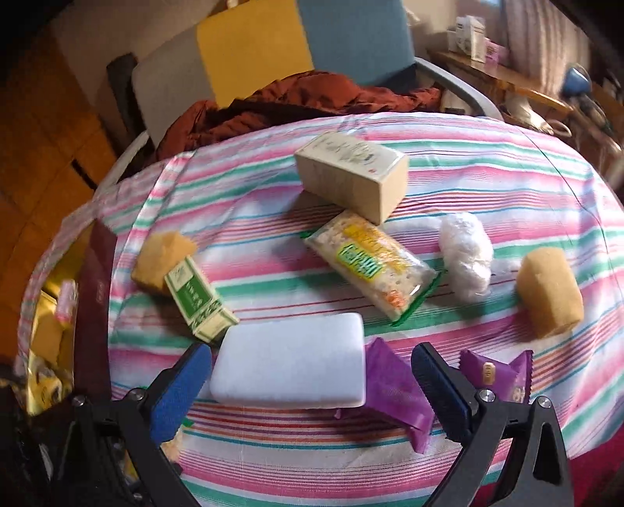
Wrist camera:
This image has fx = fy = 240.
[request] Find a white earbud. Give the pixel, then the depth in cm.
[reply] not visible
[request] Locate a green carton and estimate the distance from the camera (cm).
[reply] (201, 308), 16.5 centimetres
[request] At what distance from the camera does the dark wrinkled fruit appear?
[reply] not in this picture
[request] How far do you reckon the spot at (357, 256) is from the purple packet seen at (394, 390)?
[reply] 9.8 centimetres
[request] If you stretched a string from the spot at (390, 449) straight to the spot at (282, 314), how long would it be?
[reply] 12.9 centimetres
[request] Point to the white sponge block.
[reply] (291, 361)
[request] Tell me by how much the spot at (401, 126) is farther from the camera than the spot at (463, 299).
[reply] 13.6 centimetres
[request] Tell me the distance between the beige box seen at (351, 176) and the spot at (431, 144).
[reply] 17.5 centimetres
